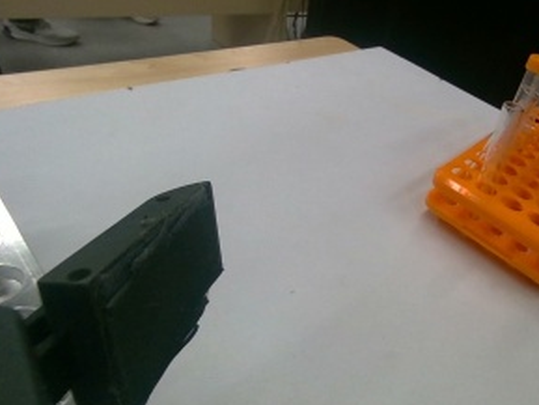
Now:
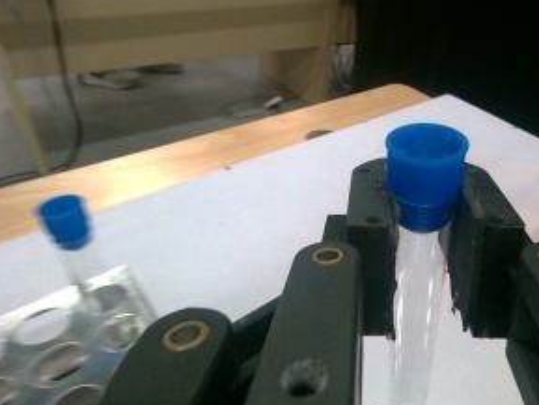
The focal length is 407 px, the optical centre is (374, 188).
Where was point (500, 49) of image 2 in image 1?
[449, 22]
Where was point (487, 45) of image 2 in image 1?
[437, 18]
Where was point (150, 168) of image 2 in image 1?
[44, 86]
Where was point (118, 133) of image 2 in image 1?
hidden
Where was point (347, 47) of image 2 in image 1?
[303, 19]
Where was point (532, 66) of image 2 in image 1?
[478, 40]
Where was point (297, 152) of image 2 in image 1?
[209, 80]
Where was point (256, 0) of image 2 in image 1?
out of view
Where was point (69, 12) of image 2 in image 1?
out of view
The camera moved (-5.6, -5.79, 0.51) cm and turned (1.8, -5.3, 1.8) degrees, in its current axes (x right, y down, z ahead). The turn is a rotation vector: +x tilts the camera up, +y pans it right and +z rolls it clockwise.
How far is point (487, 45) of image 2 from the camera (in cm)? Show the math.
In image 1: (437, 18)
Lens distortion: small
With the camera's turn undone = (437, 18) rotated by (-1.8, 5.3, -1.8) degrees = (470, 27)
Parallax in y = 27 − 45 = -18 px
Pixels from centre = 27 − 188 = -161 px
Depth = (focal length × move down − pixels from centre × move ahead) / parallax = (407 × (-5.79) − (-161) × 0.51) / (-18) = (-2356.53 − (-82.11)) / (-18) = -2274.42 / (-18) = 126.4 cm
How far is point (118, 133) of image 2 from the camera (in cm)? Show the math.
In image 1: hidden, so can't triangulate
Depth ≈ 160.0 cm
